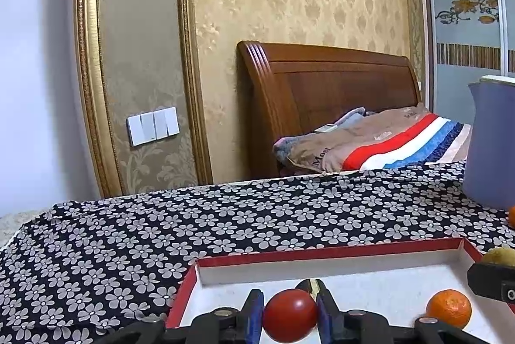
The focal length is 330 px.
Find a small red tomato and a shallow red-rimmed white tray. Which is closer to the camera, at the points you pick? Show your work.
Small red tomato: at (291, 310), depth ≈ 12.8 cm
Shallow red-rimmed white tray: at (391, 280), depth ≈ 34.8 cm
Compare the depths: 12.8 < 34.8
Closer to the camera: small red tomato
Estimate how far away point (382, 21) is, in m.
2.027
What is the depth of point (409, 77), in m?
2.365
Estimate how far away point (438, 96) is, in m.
3.223
